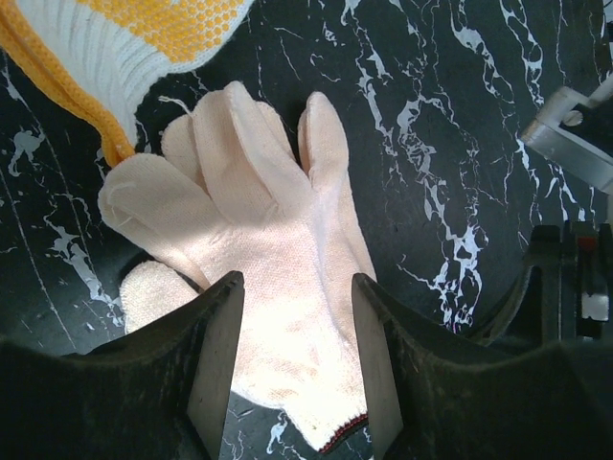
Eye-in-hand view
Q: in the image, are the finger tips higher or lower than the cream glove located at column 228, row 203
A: The finger tips are lower in the image.
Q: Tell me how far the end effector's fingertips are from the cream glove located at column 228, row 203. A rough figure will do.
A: Measured at the fingertips, my distance to the cream glove located at column 228, row 203 is 63 millimetres.
